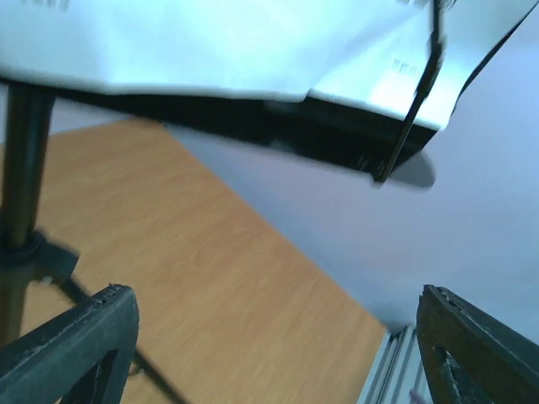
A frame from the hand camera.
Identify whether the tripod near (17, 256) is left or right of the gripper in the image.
left
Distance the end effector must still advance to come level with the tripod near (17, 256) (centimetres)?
10.4 cm
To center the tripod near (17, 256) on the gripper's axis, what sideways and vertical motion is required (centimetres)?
left 15.9 cm, then down 6.8 cm
